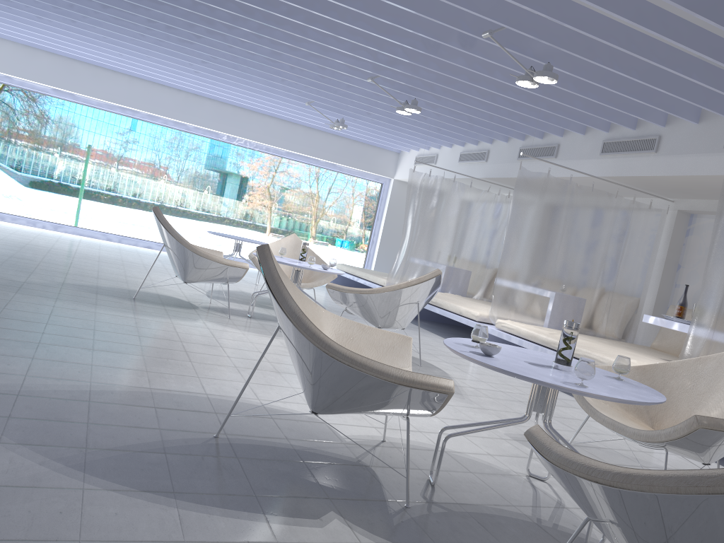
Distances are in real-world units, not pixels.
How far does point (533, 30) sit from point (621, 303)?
11.4ft

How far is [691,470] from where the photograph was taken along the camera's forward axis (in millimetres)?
1206

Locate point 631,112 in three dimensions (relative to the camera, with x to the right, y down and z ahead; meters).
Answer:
(2.40, -1.42, 5.58)

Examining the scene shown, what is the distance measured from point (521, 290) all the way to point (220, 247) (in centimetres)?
704

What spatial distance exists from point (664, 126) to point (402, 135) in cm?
425

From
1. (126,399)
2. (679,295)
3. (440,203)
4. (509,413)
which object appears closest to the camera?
(126,399)

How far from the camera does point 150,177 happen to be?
36.4 feet

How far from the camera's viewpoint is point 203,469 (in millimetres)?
2062

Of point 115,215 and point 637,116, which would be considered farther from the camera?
point 115,215

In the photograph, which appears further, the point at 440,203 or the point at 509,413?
the point at 440,203

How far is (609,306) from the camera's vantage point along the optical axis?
6.58 meters

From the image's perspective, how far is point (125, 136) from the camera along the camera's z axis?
10.9 m

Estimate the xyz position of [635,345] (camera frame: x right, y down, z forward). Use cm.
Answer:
(276, 74, 632)

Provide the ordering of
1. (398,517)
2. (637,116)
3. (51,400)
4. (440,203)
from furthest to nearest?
1. (440,203)
2. (637,116)
3. (51,400)
4. (398,517)

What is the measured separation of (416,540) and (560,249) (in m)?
4.83

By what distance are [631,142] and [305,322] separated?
5.08 m

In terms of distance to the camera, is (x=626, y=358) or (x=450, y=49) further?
(x=450, y=49)

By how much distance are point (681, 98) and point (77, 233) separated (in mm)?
8042

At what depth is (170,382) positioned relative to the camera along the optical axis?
2944 mm

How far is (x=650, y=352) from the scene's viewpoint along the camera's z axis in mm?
5862

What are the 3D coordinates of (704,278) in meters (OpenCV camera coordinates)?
(2.20, 0.05, 4.03)

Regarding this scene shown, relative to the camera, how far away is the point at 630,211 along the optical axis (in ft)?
21.4

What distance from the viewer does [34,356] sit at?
114 inches
